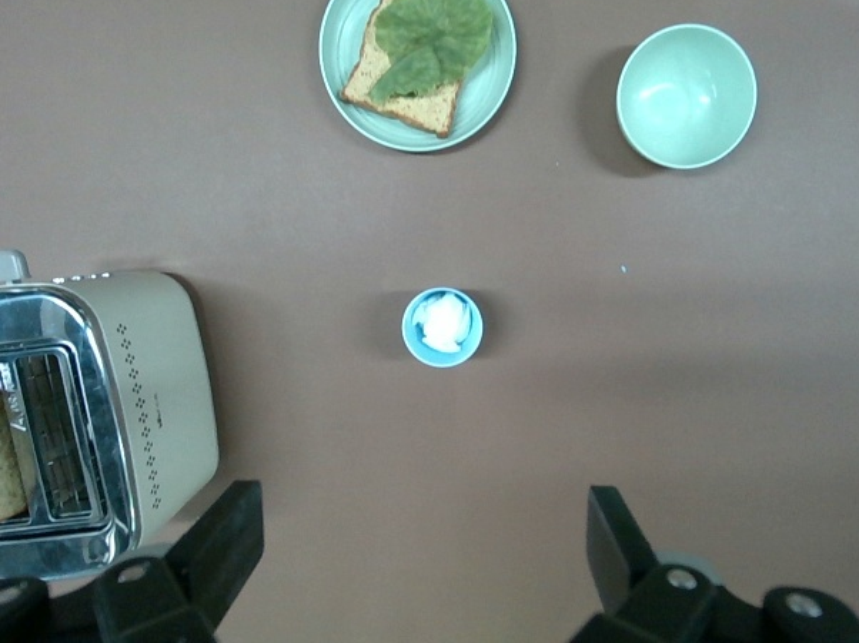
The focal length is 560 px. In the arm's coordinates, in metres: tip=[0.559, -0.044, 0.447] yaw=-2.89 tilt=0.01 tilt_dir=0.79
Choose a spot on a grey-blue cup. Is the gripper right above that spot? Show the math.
Grey-blue cup: at (443, 325)
Where the gripper would land: (455, 329)
Gap right in the image ≈ -0.012 m
Gap up in the image ≈ 0.004 m
Image right, in the arm's axes = (cos(yaw), sin(yaw)) = (cos(-2.89), sin(-2.89)) = (-0.969, -0.249)
Image up, in the arm's axes = (-sin(yaw), cos(yaw)) = (0.249, -0.969)
Move = gap right * image right + gap up * image up = -0.012 * (-0.969, -0.249) + 0.004 * (0.249, -0.969) = (0.013, -0.001) m
Target = tip + move = (0.559, -0.044) + (0.013, -0.001) = (0.572, -0.045) m
Length of the move = sqrt(0.013^2 + (-0.001)^2) = 0.013 m
Lined up (within 0.02 m)? 0.013 < 0.02, so yes
